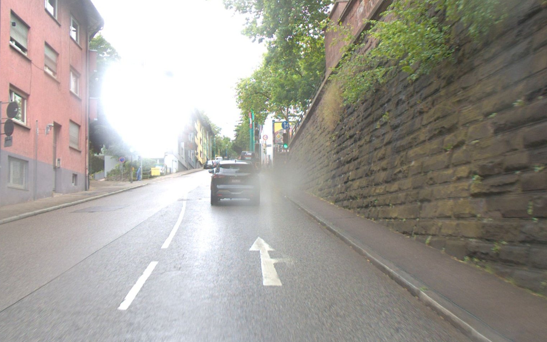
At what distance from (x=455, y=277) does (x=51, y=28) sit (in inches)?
942

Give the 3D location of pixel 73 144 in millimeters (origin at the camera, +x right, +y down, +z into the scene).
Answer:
(-10601, -1323, 30216)

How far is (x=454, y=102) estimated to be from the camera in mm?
9882

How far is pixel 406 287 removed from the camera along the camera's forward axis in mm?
7597

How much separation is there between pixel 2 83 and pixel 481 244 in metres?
18.5

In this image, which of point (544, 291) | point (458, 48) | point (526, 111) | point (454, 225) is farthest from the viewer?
point (458, 48)

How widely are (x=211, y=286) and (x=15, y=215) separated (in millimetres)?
12586

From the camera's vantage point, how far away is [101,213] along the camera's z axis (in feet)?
61.1

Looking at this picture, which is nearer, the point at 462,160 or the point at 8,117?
the point at 462,160

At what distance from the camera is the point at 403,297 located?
700 centimetres

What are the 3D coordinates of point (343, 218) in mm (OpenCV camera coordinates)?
(1872, 1205, 15601)

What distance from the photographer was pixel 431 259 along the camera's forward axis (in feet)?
29.1

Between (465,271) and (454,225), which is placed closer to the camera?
(465,271)

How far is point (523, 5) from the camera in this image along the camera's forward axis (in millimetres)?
8015

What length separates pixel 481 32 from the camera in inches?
342

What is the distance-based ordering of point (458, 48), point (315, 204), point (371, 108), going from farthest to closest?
point (315, 204) → point (371, 108) → point (458, 48)

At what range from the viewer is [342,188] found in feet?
61.7

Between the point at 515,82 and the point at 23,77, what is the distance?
20.3 metres

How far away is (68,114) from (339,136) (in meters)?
15.1

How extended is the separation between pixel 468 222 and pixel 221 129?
41.8ft

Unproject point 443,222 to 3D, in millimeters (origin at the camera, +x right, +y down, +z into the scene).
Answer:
(2808, 807, 9671)

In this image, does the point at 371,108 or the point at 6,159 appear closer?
the point at 371,108

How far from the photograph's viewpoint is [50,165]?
2608 centimetres
